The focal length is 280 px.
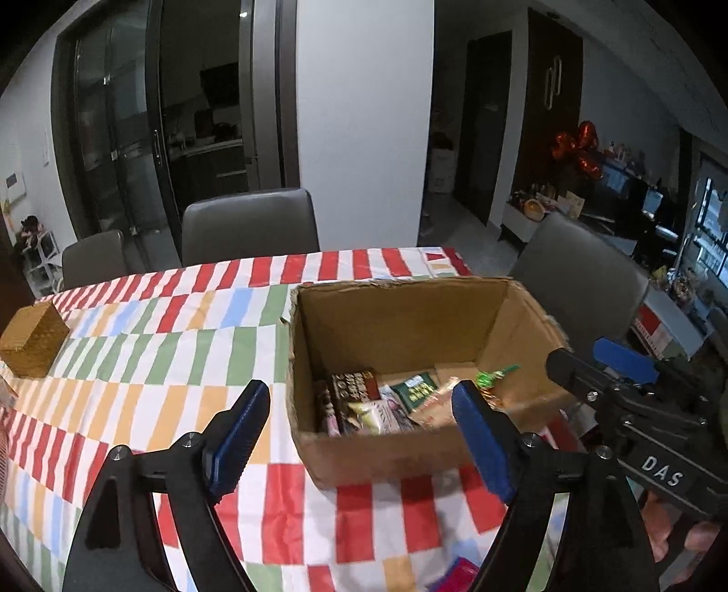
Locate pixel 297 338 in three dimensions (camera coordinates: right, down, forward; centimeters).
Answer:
(-5.2, 2.3, 22.6)

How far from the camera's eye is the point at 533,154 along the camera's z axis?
1.770m

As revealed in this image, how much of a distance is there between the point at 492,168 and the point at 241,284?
8.989 ft

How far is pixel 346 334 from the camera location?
0.954 feet

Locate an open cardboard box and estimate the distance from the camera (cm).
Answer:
(409, 328), 29.7 cm

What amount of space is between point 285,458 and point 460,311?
0.251m

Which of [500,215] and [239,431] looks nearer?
[239,431]

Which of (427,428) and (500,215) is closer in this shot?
(427,428)

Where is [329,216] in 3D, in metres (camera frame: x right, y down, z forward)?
(-0.152, -0.456, 1.316)

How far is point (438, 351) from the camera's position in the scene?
332 millimetres

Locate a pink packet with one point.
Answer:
(455, 574)

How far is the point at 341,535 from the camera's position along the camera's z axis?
0.206 meters

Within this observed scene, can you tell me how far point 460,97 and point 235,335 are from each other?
354.6 cm

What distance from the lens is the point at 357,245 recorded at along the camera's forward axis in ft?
4.739

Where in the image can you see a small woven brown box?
(33, 339)

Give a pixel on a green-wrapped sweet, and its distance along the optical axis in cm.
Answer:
[493, 375], 30.5 cm

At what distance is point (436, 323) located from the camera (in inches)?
11.74

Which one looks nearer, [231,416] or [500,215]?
[231,416]

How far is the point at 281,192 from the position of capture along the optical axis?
64.7cm

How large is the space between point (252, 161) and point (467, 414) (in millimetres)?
1593

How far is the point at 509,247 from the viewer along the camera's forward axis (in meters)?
2.239
